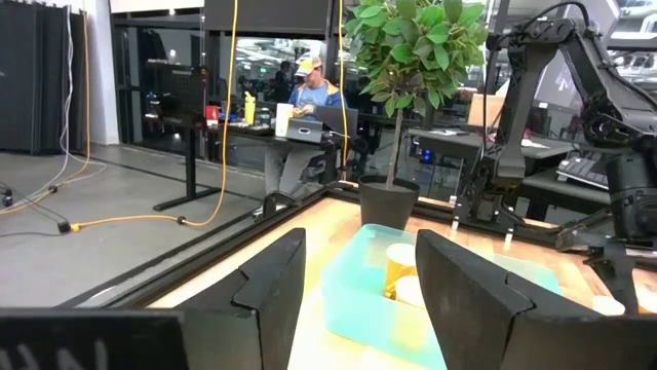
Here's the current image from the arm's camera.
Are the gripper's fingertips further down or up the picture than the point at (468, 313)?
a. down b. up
b
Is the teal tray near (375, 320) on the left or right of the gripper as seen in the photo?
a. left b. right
b
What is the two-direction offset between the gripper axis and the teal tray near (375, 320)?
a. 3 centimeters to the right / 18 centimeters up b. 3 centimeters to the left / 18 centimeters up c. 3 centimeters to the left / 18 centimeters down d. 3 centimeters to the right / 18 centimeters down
d
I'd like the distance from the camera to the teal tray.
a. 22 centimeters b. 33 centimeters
b
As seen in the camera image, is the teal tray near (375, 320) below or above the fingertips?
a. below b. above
a
